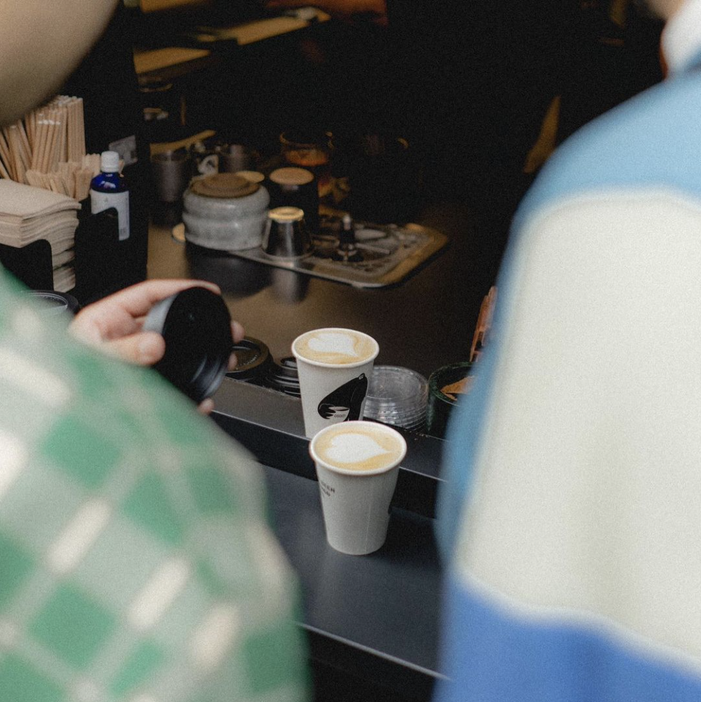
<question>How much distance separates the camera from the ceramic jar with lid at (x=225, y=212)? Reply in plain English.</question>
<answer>Along the camera's viewing axis, the ceramic jar with lid at (x=225, y=212) is 184.2 cm out.</answer>
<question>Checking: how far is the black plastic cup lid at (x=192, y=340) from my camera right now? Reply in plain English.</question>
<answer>In camera coordinates, the black plastic cup lid at (x=192, y=340) has a depth of 106.4 cm.</answer>
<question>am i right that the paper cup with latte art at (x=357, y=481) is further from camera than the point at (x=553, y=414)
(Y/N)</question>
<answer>Y</answer>
